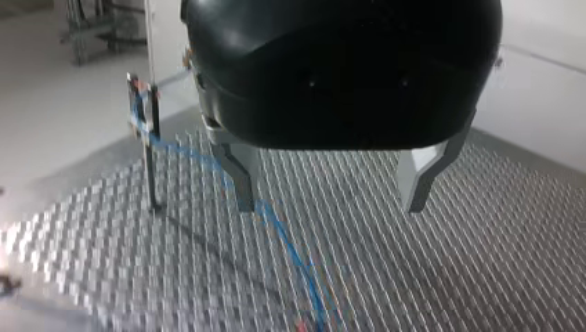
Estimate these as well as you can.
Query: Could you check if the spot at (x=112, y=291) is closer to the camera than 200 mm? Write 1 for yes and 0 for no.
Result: 0
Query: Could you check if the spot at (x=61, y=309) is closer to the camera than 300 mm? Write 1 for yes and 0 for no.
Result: 0
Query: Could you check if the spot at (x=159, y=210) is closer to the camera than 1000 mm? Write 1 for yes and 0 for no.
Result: 1
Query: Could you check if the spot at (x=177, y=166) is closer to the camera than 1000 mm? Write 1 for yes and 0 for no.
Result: 1
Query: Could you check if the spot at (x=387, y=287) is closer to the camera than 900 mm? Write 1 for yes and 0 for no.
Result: 1
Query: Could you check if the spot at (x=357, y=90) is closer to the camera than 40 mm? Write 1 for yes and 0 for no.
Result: 0
